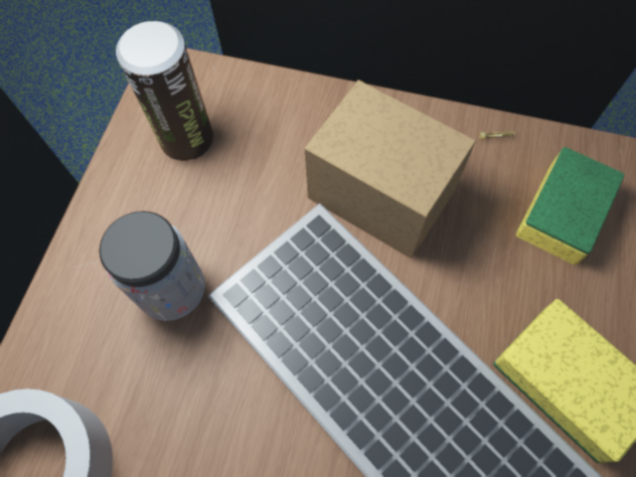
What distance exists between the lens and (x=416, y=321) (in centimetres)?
46.9

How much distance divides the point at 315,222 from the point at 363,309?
0.296 ft

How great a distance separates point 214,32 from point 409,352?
1.274 metres

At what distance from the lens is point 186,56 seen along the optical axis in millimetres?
452

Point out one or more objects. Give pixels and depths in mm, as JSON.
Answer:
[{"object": "box", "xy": [385, 167], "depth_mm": 448}, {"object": "sponge", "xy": [570, 206], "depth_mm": 493}, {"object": "can", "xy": [166, 88], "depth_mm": 454}]

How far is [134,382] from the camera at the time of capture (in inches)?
18.50

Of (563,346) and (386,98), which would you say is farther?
(386,98)

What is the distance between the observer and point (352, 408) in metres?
0.445

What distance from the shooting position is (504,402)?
17.41 inches

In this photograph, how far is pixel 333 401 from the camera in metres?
0.445

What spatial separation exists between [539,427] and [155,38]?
0.423 metres

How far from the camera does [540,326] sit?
0.449 meters

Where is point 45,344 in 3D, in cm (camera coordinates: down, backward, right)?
(9.0, -48.4, -23.2)

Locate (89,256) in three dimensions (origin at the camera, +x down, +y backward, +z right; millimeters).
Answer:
(17, -516, -206)

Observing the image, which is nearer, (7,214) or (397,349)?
(397,349)

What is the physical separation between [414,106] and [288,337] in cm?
26.9

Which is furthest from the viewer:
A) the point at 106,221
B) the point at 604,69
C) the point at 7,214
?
the point at 7,214

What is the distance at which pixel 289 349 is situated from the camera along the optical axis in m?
0.465
